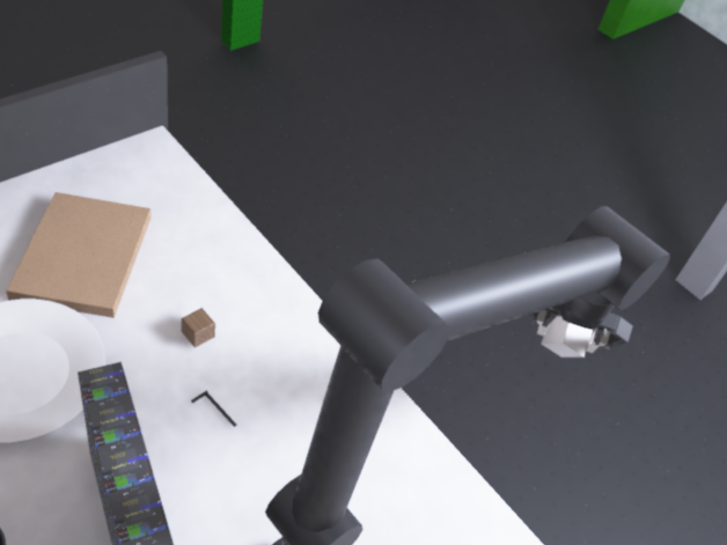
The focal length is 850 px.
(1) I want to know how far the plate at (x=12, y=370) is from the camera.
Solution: about 1.18m
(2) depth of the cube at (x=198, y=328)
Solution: about 1.24m
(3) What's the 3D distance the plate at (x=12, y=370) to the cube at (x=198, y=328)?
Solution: about 0.27m
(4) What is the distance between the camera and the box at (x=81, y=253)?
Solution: about 1.32m
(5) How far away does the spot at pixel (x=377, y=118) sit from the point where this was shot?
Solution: about 2.92m
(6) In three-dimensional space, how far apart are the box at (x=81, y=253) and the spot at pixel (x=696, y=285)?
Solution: about 1.90m
